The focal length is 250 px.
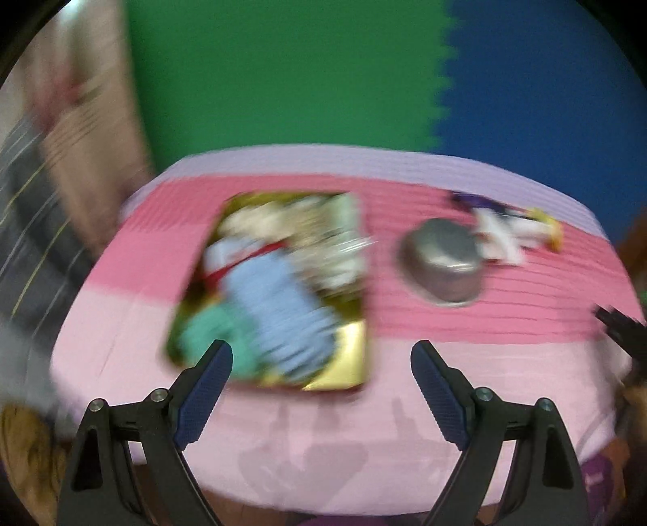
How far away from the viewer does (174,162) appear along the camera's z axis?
56.7cm

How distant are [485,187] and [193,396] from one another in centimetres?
55.7

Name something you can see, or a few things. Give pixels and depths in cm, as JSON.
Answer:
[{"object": "gold tray", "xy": [352, 364], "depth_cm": 22.0}, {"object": "steel bowl", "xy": [445, 259], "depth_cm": 24.3}, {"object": "light blue cloth", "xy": [279, 307], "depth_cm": 20.8}]

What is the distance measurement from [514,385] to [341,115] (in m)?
0.56

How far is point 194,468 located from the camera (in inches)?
6.04

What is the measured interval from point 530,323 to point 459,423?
0.28m

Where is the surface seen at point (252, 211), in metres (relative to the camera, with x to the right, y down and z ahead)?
(-0.085, -0.078, 0.292)

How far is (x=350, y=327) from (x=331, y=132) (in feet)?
1.45

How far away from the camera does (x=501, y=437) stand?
1.77 inches

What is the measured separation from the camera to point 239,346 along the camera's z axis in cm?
20.5

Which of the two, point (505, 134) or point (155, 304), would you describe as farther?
point (505, 134)

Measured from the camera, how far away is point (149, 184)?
0.52 metres

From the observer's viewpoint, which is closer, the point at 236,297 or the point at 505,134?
the point at 236,297

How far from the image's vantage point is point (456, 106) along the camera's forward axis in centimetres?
38.6

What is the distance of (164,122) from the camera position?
18.54 inches

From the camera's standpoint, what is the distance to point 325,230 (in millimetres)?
245

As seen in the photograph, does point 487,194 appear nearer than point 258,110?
Yes

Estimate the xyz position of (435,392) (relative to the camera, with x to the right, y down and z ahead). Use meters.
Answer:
(0.044, 0.045, 0.081)
